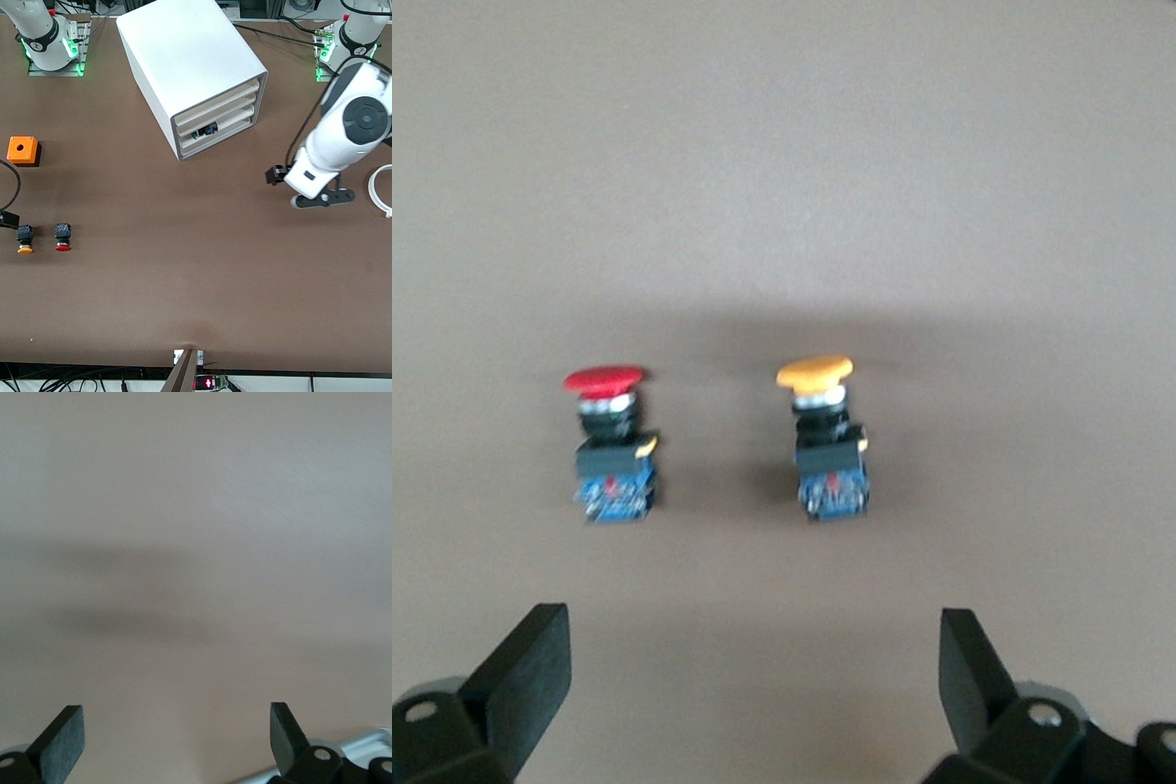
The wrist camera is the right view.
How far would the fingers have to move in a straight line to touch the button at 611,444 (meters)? 0.191
